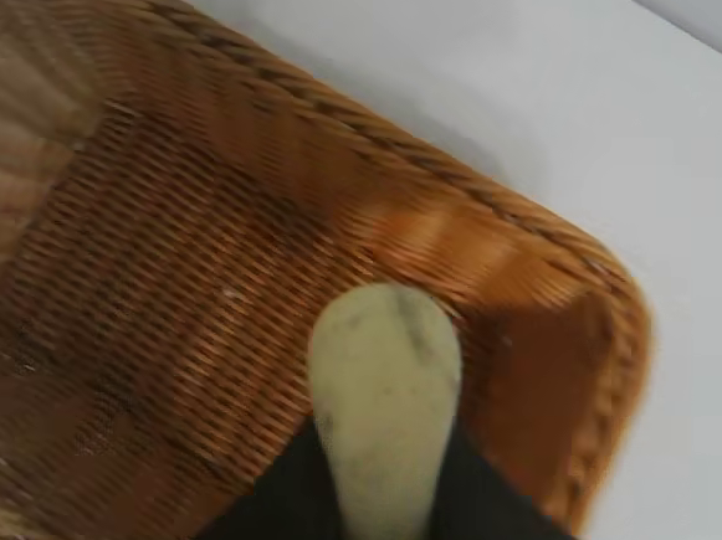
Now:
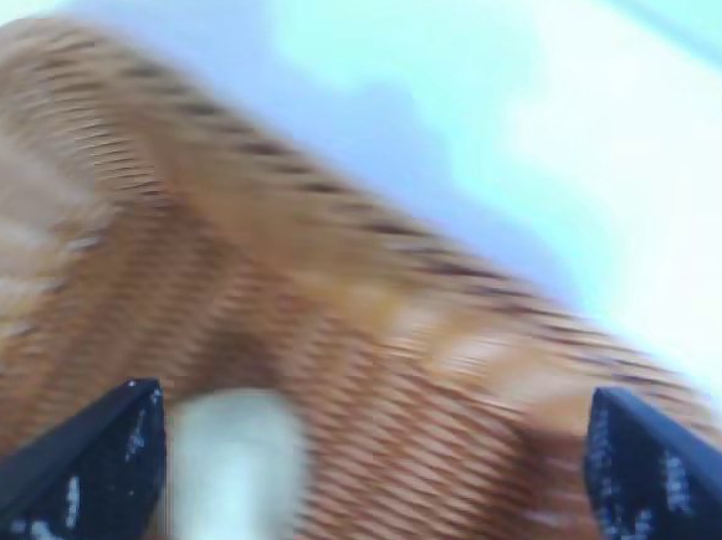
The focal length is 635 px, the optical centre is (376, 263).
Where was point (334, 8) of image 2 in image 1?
out of view
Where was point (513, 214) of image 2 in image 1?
[480, 138]
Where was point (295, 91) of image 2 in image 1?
[288, 24]
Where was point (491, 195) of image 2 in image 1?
[461, 121]
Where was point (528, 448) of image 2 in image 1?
[485, 335]
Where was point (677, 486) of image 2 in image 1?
on the gripper
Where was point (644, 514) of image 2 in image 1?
on the gripper
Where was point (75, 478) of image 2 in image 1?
on the gripper
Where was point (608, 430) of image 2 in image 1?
on the gripper
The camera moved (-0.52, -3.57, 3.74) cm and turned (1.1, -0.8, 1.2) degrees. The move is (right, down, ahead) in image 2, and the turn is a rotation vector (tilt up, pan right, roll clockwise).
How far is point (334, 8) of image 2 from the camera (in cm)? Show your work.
Same point in image 1: out of view, so can't triangulate
Depth by eye ~ 29.2 cm
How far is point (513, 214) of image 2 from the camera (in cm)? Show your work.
Same point in image 1: (480, 138)
Lens distortion: small
With the camera's turn undone = (480, 138) rotated by (-1.1, 0.8, -1.2) degrees = (486, 148)
Disparity in y = 148 - 214 = -66 px
Pixels from centre = 148 - 263 = -115 px
Depth = (focal length * move down - pixels from centre * move ahead) / disparity = (635 * (-3.57) - (-115) * 3.74) / (-66) = (-2266.95 - (-430.1)) / (-66) = -1836.85 / (-66) = 27.8 cm
